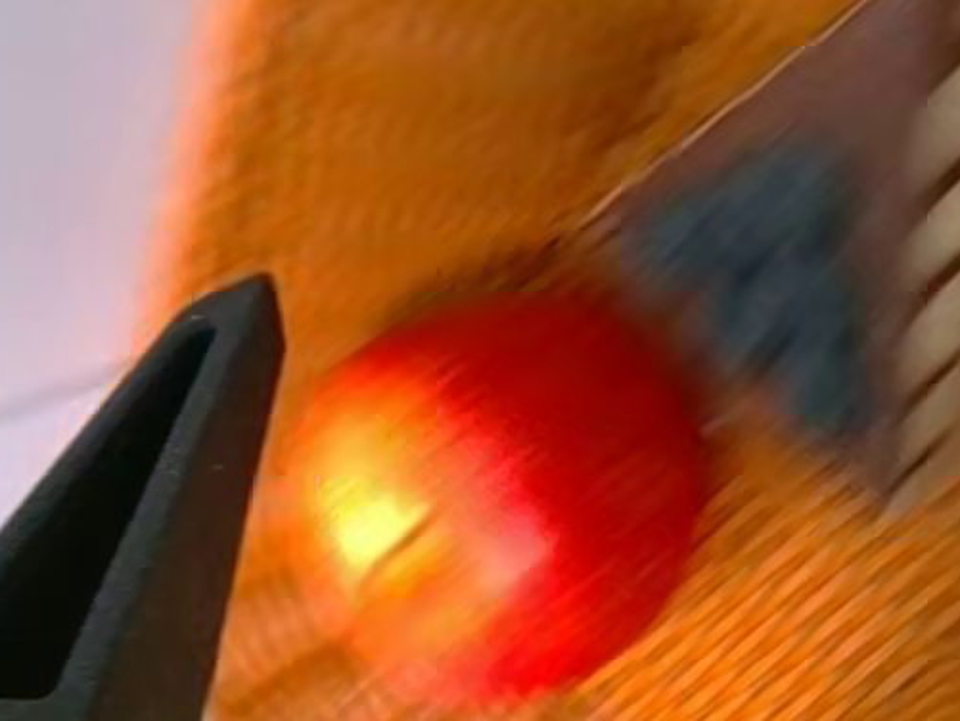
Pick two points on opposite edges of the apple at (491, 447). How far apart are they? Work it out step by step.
Actual size ≈ 7.6 cm
Edge pixels: (459, 307), (547, 689)
Size in pixels = √((547 - 459)² + (689 - 307)²) = 392 px
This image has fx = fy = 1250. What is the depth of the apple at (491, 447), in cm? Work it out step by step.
Distance from the camera = focal length · actual size / size in pixels = 1250 · 7.6 / 392 = 24.2 cm
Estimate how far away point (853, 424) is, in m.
0.187
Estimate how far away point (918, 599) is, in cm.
24.6
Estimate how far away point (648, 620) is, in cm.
25.1
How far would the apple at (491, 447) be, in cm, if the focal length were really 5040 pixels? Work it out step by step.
Distance from the camera = focal length · actual size / size in pixels = 5040 · 7.6 / 392 = 97.7 cm
